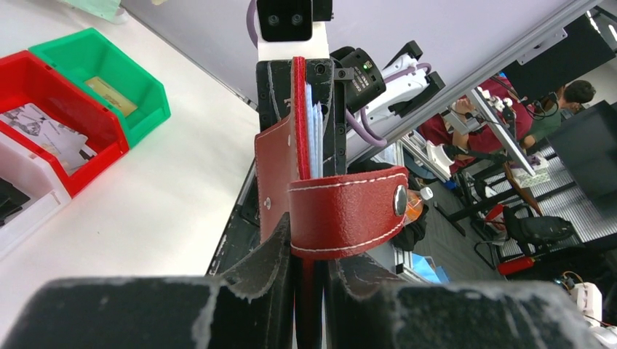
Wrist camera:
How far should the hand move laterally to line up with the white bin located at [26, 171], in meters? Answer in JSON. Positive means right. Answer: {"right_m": -0.355}
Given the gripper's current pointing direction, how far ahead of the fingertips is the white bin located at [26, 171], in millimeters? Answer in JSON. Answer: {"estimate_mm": 173}
